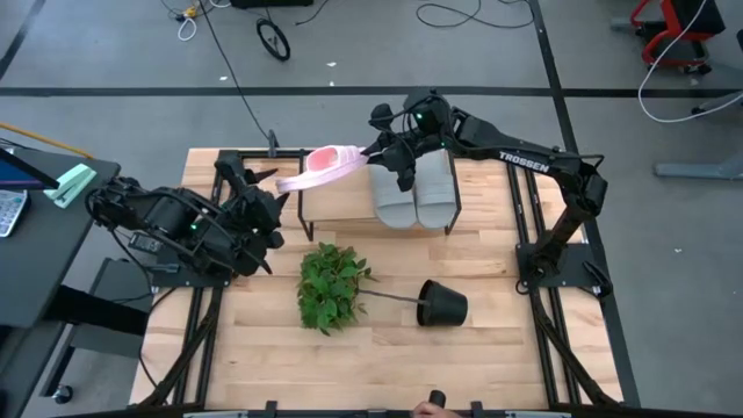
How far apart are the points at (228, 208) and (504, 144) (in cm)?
50.3
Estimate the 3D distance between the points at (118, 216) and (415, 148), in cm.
57.6
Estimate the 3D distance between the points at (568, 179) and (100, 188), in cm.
80.1
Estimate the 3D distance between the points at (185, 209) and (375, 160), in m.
0.416
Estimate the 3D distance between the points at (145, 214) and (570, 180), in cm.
68.8
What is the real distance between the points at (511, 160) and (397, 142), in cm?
22.2
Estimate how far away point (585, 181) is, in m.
0.699
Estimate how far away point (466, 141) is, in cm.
69.1
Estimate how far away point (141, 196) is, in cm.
55.3
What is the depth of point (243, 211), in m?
0.593
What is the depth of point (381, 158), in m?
0.814
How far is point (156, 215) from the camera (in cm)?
50.2
